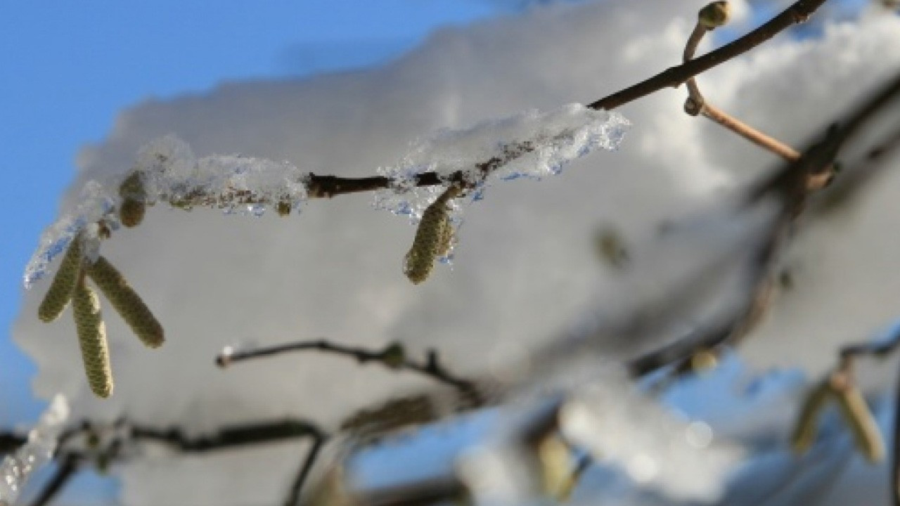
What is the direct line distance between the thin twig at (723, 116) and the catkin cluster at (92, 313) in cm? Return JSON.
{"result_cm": 11.2}
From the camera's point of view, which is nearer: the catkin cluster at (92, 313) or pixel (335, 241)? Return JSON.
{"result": "catkin cluster at (92, 313)"}
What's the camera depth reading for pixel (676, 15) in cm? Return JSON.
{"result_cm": 40.1}
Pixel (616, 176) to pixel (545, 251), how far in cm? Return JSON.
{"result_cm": 2.4}
